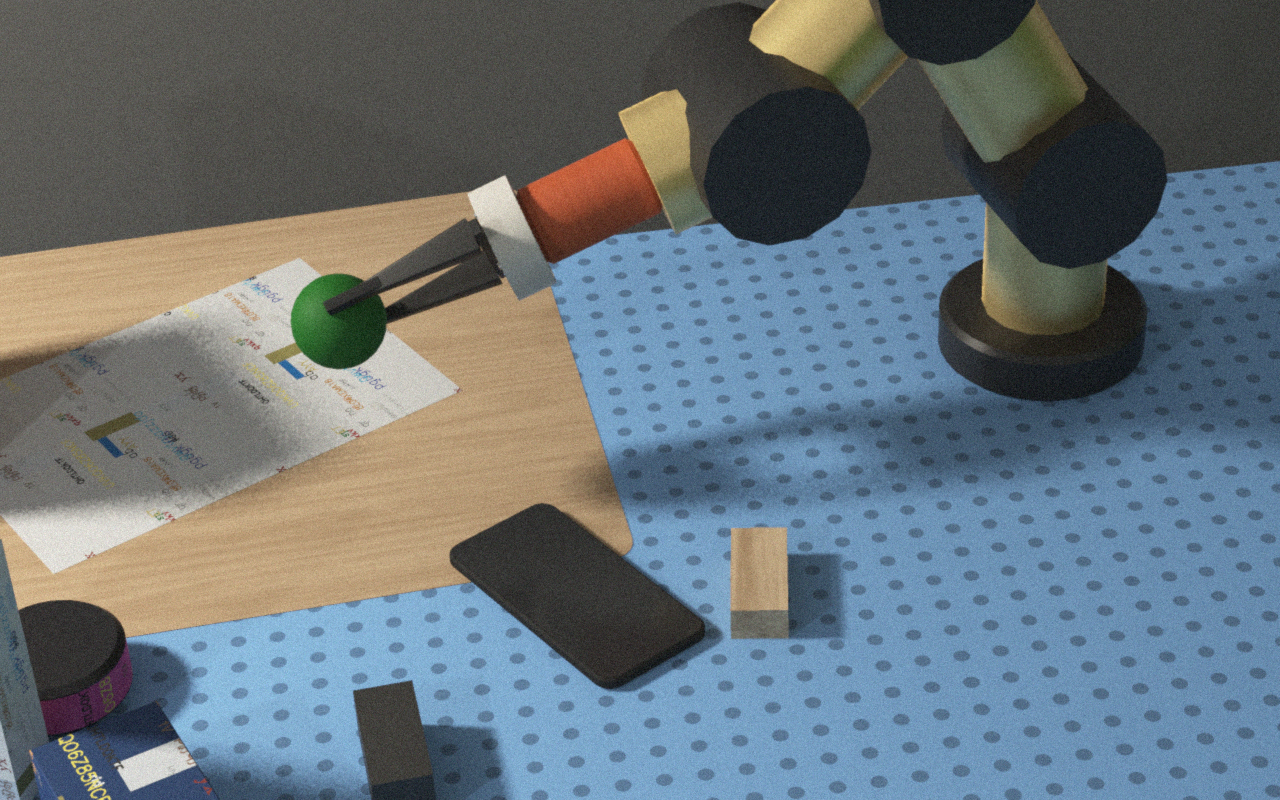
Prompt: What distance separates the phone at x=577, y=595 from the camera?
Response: 1.53 m.

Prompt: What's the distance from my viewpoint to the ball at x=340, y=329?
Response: 1.52 m.

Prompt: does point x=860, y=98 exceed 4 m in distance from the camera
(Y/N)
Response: N.

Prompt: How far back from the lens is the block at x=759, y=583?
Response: 1.52 m.

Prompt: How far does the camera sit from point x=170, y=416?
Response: 1.71 m.

